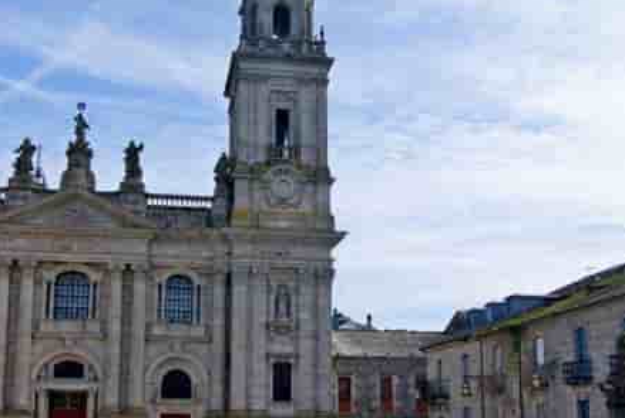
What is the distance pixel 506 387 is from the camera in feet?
132

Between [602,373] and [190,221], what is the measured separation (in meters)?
19.4

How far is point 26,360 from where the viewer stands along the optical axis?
123ft

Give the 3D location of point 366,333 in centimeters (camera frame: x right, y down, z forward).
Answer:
(384, 888, 6226)

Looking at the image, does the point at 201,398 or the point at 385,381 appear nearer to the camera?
the point at 201,398

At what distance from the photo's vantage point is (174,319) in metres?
39.7

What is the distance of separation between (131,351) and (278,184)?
33.9 feet

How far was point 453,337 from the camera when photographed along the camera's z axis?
46.9m

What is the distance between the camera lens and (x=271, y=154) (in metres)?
41.7

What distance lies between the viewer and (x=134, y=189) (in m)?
40.8

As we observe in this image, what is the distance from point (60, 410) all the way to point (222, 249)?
10.2 meters

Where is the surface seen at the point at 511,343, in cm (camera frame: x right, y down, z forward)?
(898, 609, 3984)

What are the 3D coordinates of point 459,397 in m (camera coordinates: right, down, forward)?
(7.65, 9.87, 45.86)

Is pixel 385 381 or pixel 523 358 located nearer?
pixel 523 358

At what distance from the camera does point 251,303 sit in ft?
130

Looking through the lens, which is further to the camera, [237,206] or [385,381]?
[385,381]

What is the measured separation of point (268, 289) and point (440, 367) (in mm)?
14017

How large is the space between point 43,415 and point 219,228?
37.8ft

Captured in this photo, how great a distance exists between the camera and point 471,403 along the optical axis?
44094 mm

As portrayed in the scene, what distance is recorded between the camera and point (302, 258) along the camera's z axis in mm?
40335

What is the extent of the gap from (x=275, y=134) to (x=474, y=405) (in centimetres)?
1674
